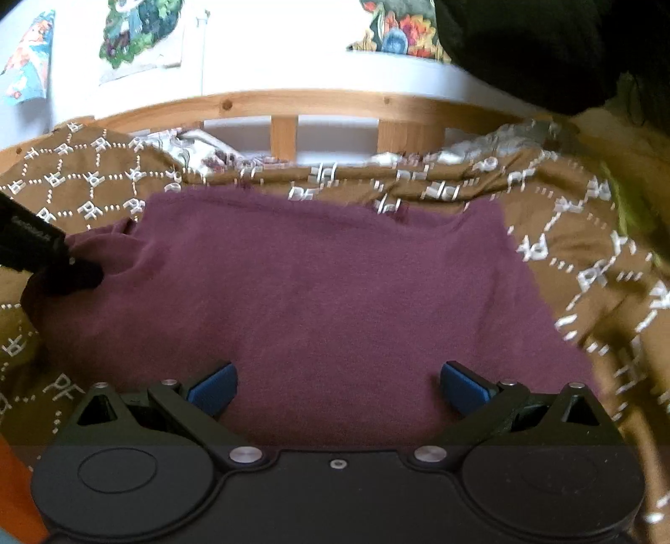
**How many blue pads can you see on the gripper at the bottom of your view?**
Two blue pads

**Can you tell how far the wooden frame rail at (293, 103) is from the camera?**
Roughly 48.6cm

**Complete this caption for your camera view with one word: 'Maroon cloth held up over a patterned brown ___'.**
Bedspread

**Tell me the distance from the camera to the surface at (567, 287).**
Roughly 19.4cm

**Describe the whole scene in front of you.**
A maroon piece of fabric is held up in front of a brown bedspread with a white pattern. Behind it are a wooden rail and a pale wall with colourful pictures on it. A dark gripper with blue pads is at the bottom of the view, and another dark gripper part reaches in from the left.

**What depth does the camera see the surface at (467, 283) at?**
Roughly 21.1cm

